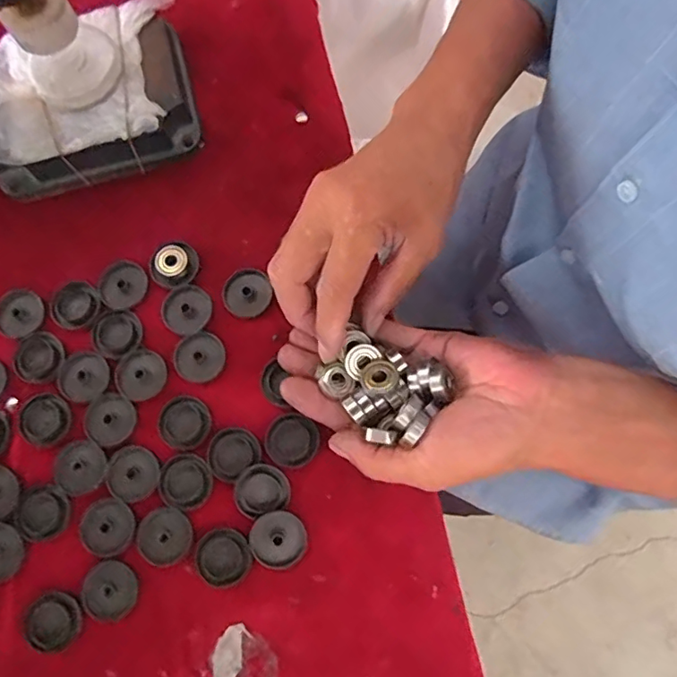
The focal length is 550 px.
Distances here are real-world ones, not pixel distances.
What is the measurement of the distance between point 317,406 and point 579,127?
0.691ft

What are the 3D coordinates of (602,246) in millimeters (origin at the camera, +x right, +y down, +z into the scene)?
(145, -51, 301)

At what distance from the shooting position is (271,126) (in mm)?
404

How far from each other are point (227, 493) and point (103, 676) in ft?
0.41

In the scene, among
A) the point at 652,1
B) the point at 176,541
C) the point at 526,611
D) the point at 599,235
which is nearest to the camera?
the point at 652,1

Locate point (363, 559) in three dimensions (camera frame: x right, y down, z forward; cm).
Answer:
(1.5, 13.3, 32.9)

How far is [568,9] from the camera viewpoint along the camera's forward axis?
292 millimetres

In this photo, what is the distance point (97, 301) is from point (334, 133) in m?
0.20

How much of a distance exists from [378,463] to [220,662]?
0.505 ft

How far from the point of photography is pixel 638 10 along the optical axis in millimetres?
241

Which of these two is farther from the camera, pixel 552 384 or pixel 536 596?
pixel 536 596

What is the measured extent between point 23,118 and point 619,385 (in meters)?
0.40

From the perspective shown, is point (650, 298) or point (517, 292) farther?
point (517, 292)

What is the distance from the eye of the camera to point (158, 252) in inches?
14.58

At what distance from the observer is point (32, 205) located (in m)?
0.39

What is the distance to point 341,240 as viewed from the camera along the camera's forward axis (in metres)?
0.28

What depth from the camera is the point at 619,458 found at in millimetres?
263

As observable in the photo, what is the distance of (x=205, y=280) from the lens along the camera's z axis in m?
0.37

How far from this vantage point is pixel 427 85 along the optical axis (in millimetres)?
324

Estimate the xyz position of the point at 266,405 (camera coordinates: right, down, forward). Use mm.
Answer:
(-46, 43, 351)

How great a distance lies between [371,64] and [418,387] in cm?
68.0

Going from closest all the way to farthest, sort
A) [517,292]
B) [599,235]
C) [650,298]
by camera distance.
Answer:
[650,298] → [599,235] → [517,292]
